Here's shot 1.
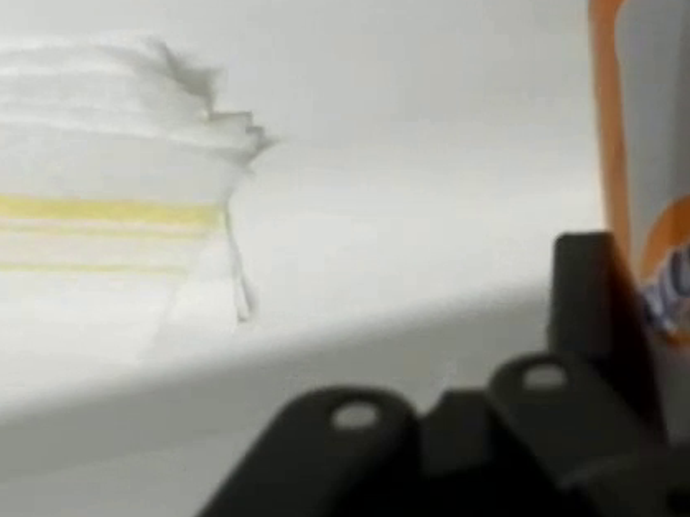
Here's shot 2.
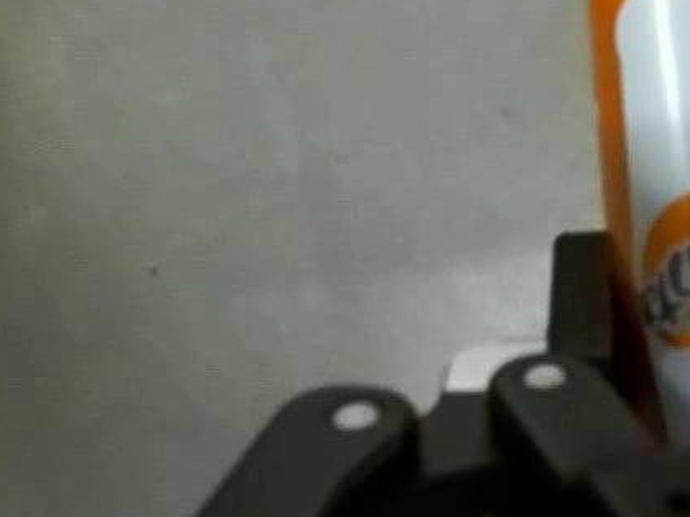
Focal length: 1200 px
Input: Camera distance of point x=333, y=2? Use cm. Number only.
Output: 19.0
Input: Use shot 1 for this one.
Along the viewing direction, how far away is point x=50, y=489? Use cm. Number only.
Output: 50.0
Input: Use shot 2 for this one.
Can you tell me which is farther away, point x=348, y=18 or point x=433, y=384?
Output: point x=433, y=384
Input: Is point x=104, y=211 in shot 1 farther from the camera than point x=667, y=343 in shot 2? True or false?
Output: True
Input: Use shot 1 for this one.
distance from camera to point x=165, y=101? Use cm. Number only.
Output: 23.5
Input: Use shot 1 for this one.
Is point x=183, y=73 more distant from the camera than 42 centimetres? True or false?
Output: False
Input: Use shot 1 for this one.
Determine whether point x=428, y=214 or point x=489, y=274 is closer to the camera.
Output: point x=428, y=214
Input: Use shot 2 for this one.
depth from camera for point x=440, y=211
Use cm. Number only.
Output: 22.5
